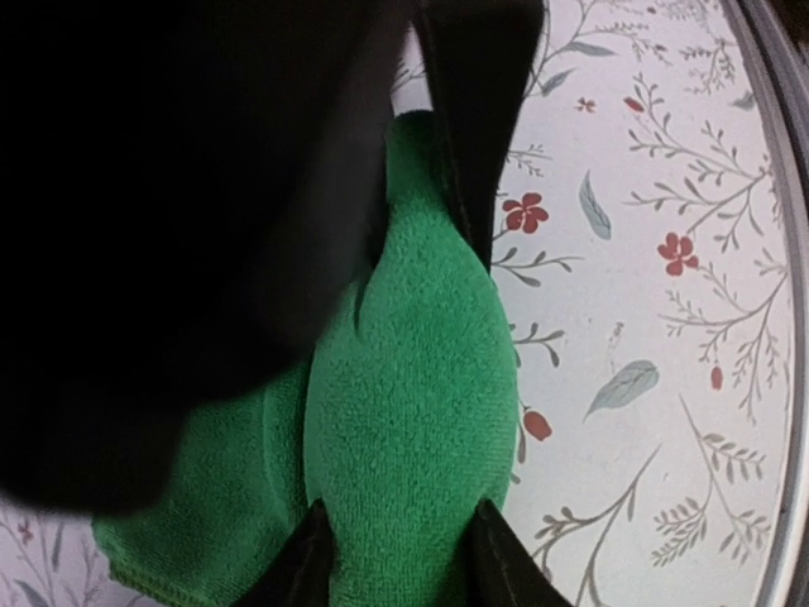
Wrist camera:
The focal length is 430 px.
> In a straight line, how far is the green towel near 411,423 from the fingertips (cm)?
roughly 3.0 cm
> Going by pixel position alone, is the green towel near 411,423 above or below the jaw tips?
above
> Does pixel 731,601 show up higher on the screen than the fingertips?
no
